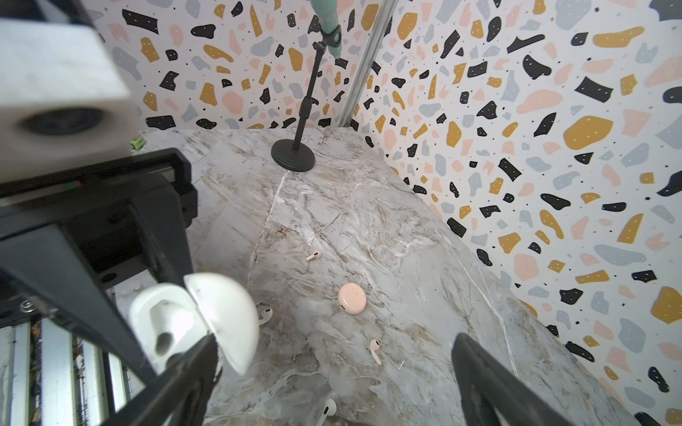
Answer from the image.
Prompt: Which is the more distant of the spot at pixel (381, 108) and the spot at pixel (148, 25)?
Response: spot at pixel (381, 108)

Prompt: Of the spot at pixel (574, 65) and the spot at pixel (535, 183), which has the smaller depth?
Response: spot at pixel (574, 65)

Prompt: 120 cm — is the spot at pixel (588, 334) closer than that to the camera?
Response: yes

